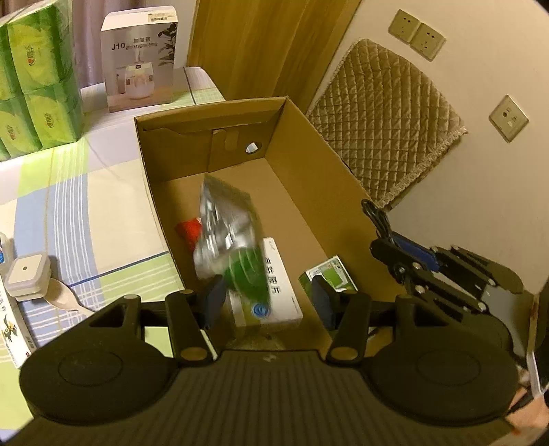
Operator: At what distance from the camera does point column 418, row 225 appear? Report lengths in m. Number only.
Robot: 0.704
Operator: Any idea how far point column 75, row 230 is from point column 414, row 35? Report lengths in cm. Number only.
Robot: 86.2
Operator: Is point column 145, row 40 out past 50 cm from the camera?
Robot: No
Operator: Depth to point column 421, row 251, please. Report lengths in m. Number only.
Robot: 0.187
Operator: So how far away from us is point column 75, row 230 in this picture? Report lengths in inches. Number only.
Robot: 10.9
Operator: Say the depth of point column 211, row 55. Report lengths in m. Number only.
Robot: 0.541
